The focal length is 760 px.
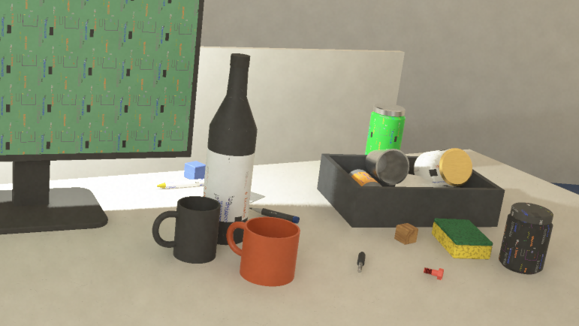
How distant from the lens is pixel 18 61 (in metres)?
1.176

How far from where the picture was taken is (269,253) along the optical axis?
1.092 metres

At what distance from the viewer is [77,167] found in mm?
1782

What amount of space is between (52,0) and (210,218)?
0.411 m

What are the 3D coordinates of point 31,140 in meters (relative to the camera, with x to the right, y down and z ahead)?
(-0.410, -0.035, 1.223)

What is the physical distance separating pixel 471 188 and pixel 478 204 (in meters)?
0.036

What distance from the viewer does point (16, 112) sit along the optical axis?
119.9 centimetres

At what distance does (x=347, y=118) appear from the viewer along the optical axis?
2.165m

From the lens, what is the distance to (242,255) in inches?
44.32

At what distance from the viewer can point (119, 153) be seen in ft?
4.244

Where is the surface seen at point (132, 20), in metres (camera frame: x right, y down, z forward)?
(-0.252, -0.229, 1.231)

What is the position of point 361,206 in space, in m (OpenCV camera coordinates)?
(0.128, 0.078, 1.357)

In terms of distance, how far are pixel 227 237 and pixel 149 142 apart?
0.832 feet

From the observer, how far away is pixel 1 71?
3.838ft

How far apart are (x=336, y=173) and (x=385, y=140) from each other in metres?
0.269

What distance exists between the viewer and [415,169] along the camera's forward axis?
154.8 cm
